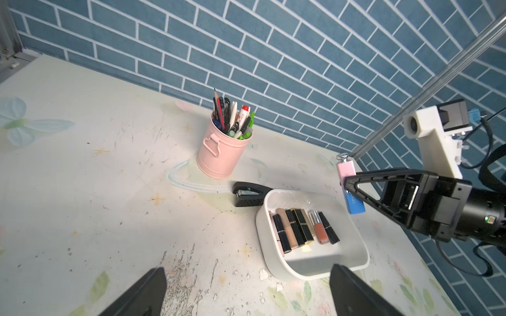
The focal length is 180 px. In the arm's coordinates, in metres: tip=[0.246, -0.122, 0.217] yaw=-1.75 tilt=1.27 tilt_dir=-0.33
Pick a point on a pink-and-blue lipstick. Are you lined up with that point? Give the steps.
Pink-and-blue lipstick: at (346, 172)
Spot straight below the gripper: below the picture
Gap right in the picture ≈ 0.151 m
Gap up in the picture ≈ 0.132 m
Picture right, in the arm's axes = (cos(yaw), sin(yaw)) = (cos(-1.75), sin(-1.75)) = (-0.178, -0.984)
Picture up, in the arm's axes = (-sin(yaw), cos(yaw)) = (0.984, -0.178)
Move = gap right · picture right + gap up · picture up = 0.151 · (-0.178, -0.984) + 0.132 · (0.984, -0.178) = (0.103, -0.172) m
Goal = tip + move = (0.246, -0.122) + (0.103, -0.172) = (0.349, -0.294) m
Distance to move = √(0.103² + (-0.172)²) = 0.200 m
Lined up (within 0.02 m)? 0.200 ≥ 0.02, so no
